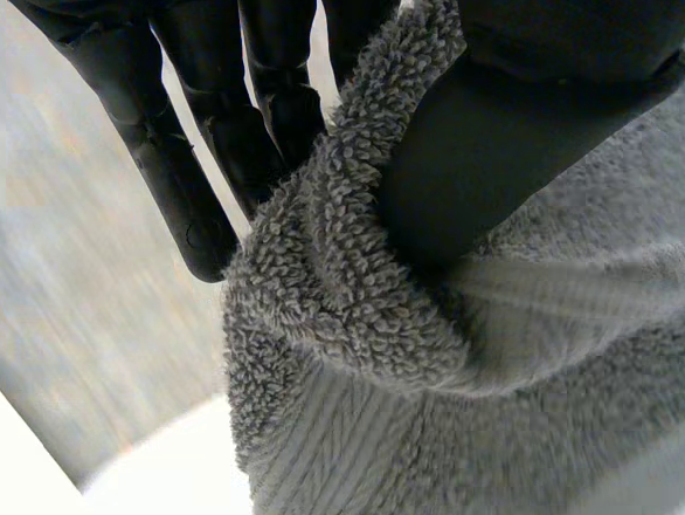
What's the distance between the point at <199, 283> and the point at <23, 295>?
a) 242 millimeters
b) 128 millimeters
a) 242 millimeters

How far off is the point at <199, 283> from whoever took this picture?
a) 704 millimeters
b) 1056 millimeters
a) 704 millimeters

What depth would a depth sensor at the camera report for the point at <61, 378>?
a) 670 millimeters
b) 1265 millimeters
a) 670 millimeters

From where this photo was taken, how far away is the point at <94, 178>?
a) 425 millimeters
b) 657 millimeters
b) 657 millimeters

